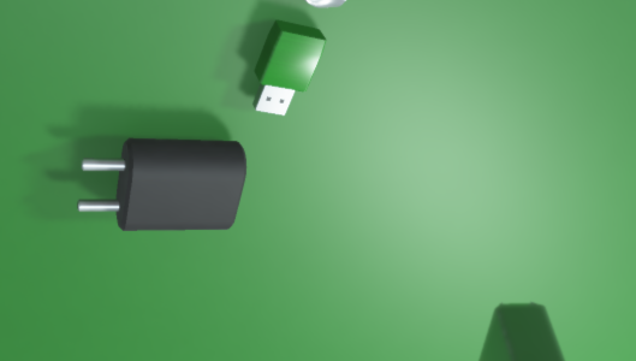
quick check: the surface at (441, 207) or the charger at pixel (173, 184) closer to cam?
the charger at pixel (173, 184)
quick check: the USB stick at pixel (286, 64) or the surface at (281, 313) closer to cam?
the USB stick at pixel (286, 64)
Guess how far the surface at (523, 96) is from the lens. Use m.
0.328 meters
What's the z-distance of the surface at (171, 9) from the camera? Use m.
0.252 meters
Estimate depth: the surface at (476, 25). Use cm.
29.7 centimeters
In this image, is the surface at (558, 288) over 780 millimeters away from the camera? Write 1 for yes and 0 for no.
0
